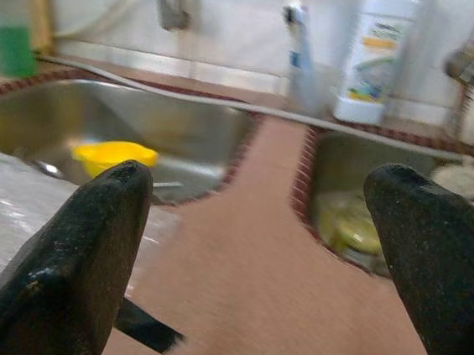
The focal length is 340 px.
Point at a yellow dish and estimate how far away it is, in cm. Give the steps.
Location: (98, 157)
Opposite edges: (81, 162), (151, 149)
Size in pixels = √((151 - 81)² + (162 - 149)²) = 71 px
Real size ≈ 11.9 cm
Depth = focal length · real size / size in pixels = 340 · 11.9 / 71 = 57.0 cm
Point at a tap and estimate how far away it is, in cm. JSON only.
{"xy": [173, 16], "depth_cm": 57.1}
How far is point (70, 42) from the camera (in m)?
0.72
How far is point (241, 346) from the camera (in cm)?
19.5
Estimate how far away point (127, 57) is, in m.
0.70
